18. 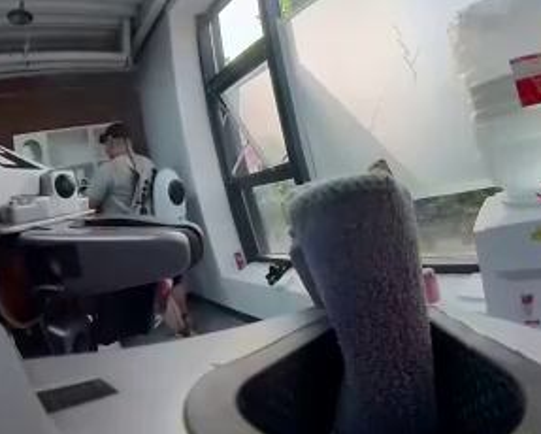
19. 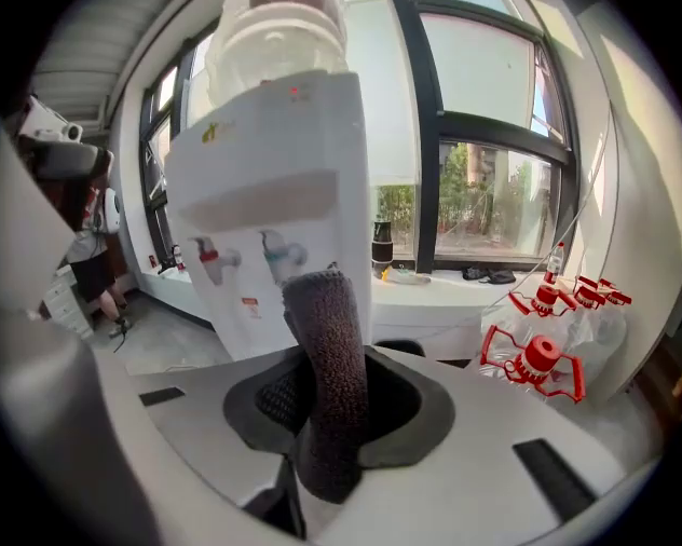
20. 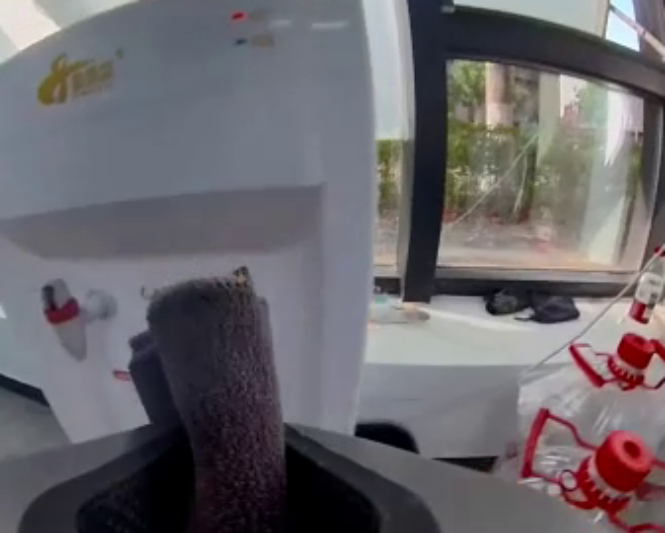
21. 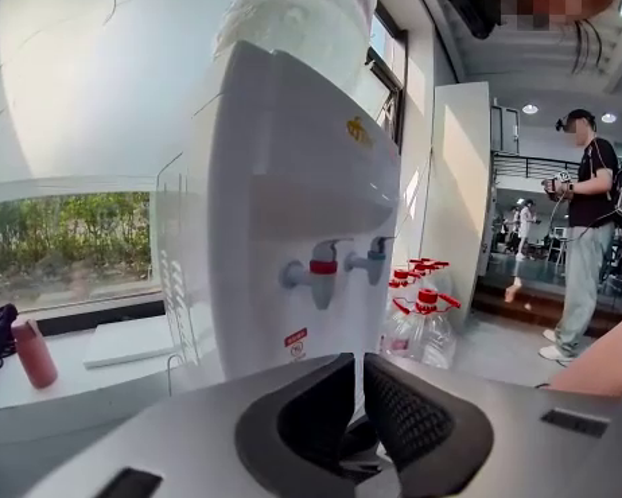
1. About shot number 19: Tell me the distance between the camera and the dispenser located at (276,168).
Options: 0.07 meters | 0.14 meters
0.14 meters
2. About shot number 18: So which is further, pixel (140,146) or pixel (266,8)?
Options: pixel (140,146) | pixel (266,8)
pixel (140,146)
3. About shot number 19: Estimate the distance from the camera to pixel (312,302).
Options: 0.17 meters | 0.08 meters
0.08 meters
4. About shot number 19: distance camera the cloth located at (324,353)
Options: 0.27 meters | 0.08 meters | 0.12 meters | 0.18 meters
0.08 meters
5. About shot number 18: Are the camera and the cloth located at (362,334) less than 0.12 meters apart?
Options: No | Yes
Yes
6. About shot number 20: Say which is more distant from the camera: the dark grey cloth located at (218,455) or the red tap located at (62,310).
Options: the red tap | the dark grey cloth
the red tap
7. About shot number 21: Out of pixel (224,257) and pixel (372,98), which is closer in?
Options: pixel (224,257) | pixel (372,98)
pixel (224,257)
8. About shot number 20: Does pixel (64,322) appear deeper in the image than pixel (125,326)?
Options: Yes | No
No
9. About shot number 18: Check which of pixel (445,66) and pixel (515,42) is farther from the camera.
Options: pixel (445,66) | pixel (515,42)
pixel (445,66)
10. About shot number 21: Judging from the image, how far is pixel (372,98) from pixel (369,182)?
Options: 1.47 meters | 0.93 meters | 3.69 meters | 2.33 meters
1.47 meters
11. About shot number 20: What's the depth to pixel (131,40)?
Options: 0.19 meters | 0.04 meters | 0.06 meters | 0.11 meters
0.11 meters
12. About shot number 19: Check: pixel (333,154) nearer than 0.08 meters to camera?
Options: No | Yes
No
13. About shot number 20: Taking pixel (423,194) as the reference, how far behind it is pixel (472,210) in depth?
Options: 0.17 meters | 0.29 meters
0.17 meters
